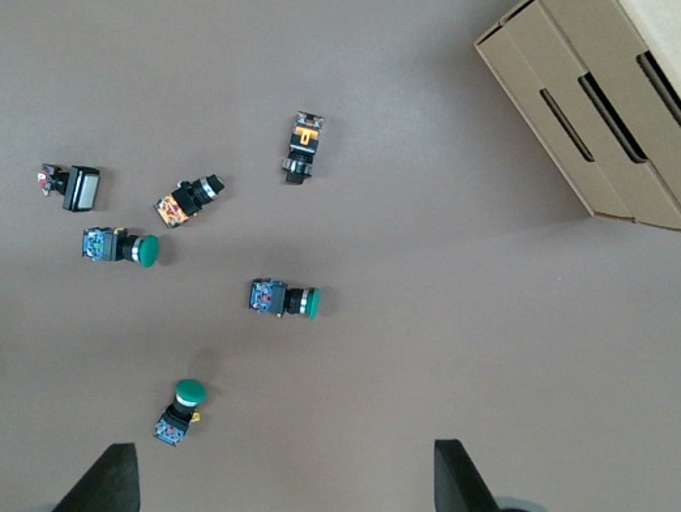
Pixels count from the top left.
Prompt: Less than 130 cm between the lens and the spot at pixel x=174, y=459? Yes or no?
Response: Yes.

Prompt: Let me know the depth of the spot at pixel x=334, y=337.
Response: 62.0 cm.

Prompt: What distance is the spot at pixel x=432, y=367 from the camera at?
Response: 63.1 cm.

Prompt: Could you tell me how far apart the spot at pixel x=402, y=423 and the spot at pixel x=174, y=459 really are?
Response: 30.0 cm.

Prompt: How far are the spot at pixel x=85, y=59 and the spot at pixel x=432, y=367 from each other?
Response: 54.2 cm.

Prompt: Measured from the camera, is the spot at pixel x=85, y=59 farther than the spot at pixel x=371, y=506? Yes or no?
Response: No.

Prompt: Tell me the distance from the viewpoint to the spot at pixel x=402, y=423.
Response: 64.3 cm.

Prompt: How far does the camera sit from the spot at pixel x=496, y=451?
Response: 65.3 cm.

